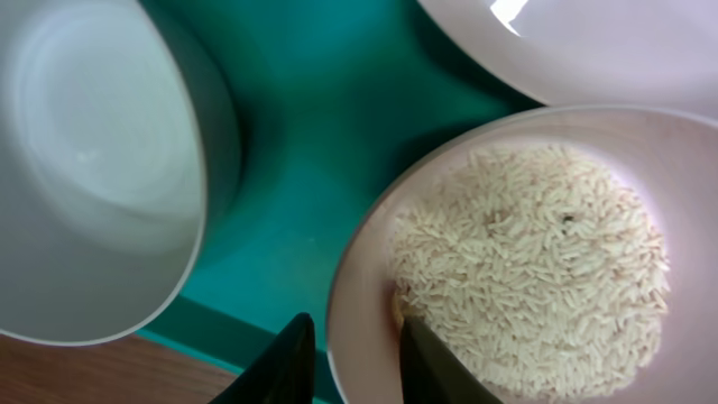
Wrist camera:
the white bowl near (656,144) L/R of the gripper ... right
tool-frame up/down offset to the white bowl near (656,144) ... 4.5 centimeters up
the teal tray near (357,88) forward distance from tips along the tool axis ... 5.7 centimeters
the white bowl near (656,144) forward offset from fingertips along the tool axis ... 2.2 centimeters
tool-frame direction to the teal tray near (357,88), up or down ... up
